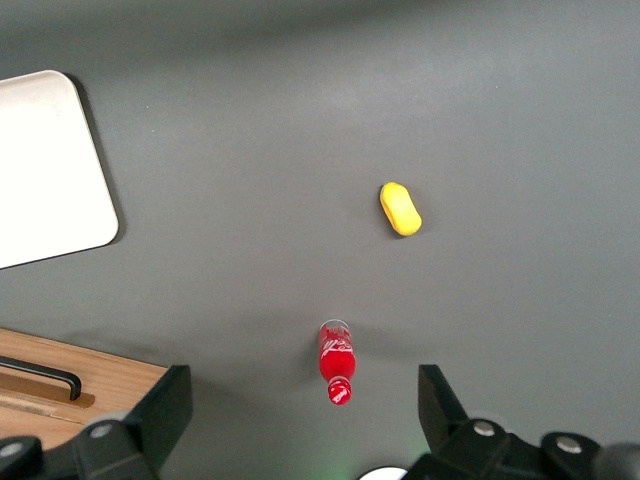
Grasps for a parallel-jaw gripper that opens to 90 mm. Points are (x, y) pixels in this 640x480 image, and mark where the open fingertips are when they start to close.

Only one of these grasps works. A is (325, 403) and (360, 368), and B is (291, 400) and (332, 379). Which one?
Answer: A

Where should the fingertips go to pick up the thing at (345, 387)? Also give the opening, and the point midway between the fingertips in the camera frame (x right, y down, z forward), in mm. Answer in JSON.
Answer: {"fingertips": [[318, 381], [357, 375]], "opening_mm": 49, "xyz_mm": [17, 177, 491]}

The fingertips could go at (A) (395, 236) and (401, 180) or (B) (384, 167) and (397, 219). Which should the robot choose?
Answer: A

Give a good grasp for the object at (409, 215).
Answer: [[379, 217], [415, 200]]

